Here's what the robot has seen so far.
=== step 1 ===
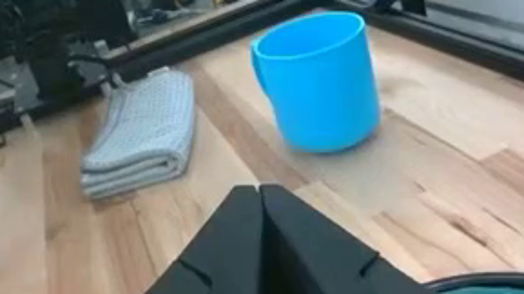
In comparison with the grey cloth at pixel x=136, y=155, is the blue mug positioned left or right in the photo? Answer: Right
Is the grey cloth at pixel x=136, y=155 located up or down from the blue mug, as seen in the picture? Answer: Down
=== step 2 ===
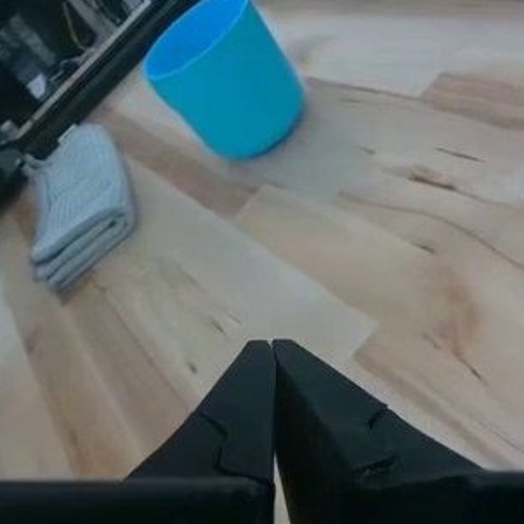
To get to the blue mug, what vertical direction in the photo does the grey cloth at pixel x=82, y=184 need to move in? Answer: Up
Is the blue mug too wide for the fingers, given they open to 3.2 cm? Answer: Yes
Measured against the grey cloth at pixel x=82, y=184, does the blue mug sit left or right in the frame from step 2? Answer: Right
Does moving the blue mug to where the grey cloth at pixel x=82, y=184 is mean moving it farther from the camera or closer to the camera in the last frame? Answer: Farther
